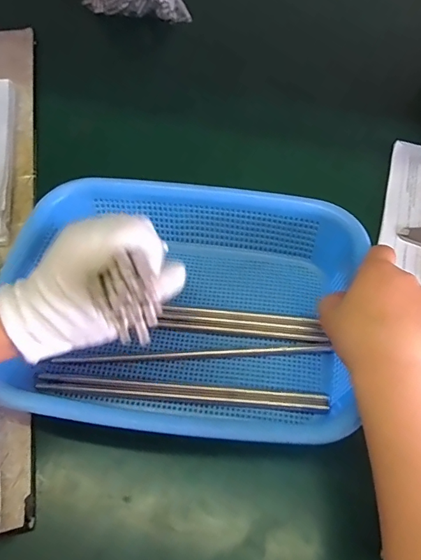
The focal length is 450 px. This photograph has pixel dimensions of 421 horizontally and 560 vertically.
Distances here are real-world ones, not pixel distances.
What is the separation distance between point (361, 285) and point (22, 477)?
290mm

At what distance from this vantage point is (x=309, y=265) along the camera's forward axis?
1.399 feet

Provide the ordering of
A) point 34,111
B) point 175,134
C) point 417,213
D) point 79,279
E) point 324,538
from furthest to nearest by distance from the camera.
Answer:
1. point 175,134
2. point 34,111
3. point 417,213
4. point 324,538
5. point 79,279

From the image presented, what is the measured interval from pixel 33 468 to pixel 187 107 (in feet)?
1.64

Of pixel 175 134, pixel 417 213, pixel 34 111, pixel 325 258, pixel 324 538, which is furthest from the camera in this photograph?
pixel 175 134

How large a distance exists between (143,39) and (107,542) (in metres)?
0.66

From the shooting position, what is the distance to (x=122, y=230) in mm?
279

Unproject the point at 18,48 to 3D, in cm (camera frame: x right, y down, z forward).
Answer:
(-25.5, -31.1, 60.8)

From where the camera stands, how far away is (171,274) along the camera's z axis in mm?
303

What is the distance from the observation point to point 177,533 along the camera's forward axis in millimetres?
333

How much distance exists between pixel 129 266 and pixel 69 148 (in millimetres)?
332

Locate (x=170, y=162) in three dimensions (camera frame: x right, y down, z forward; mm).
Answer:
(-54, -163, 619)

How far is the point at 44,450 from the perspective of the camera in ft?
1.20

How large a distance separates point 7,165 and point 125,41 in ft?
1.04

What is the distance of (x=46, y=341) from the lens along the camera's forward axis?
0.961 feet

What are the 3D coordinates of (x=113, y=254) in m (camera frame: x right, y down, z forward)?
(-0.059, -0.016, 0.280)

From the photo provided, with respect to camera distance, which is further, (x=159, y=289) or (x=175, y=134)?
(x=175, y=134)

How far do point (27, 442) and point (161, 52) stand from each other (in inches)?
22.32

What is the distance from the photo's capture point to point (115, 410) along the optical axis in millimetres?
320

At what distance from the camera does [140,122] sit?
2.046ft

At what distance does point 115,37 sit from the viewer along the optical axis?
2.228ft

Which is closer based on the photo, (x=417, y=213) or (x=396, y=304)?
(x=396, y=304)

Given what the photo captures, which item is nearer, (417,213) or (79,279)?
(79,279)
